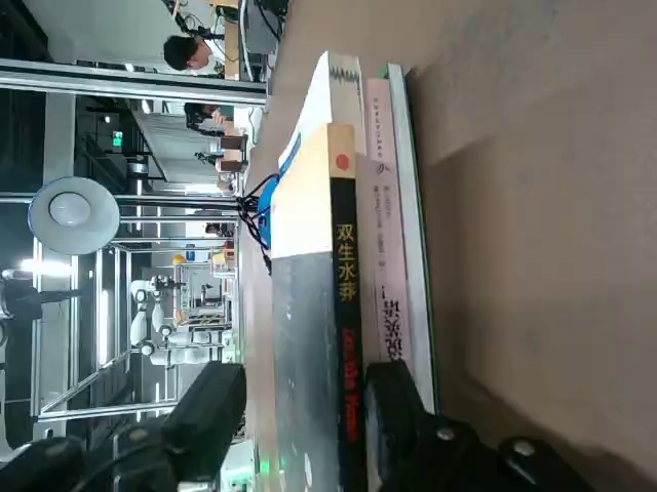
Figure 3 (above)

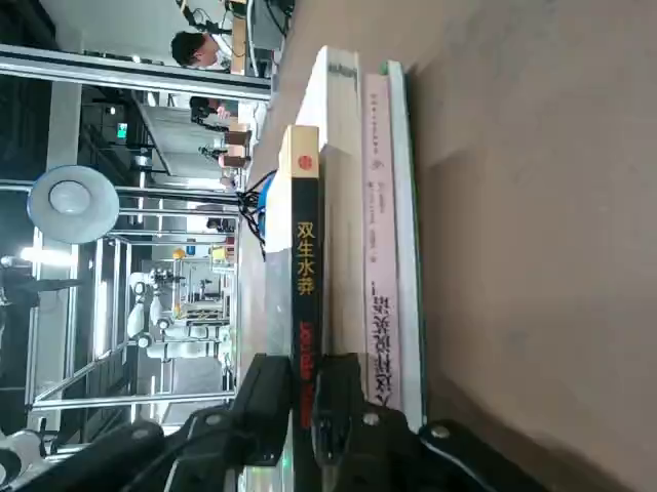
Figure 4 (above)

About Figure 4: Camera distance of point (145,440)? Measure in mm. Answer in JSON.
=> {"result_mm": 92}
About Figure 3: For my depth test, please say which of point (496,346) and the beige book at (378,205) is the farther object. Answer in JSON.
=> {"result": "beige book at (378,205)"}
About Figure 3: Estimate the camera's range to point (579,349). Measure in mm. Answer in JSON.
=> {"result_mm": 112}
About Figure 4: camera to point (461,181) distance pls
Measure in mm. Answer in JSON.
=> {"result_mm": 163}
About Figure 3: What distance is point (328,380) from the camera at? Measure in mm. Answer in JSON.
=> {"result_mm": 146}
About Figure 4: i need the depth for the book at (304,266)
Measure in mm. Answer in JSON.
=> {"result_mm": 137}
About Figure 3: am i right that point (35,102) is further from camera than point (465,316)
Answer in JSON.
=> {"result": true}
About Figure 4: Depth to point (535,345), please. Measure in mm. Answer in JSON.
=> {"result_mm": 122}
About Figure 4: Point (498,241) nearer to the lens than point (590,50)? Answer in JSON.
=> {"result": false}
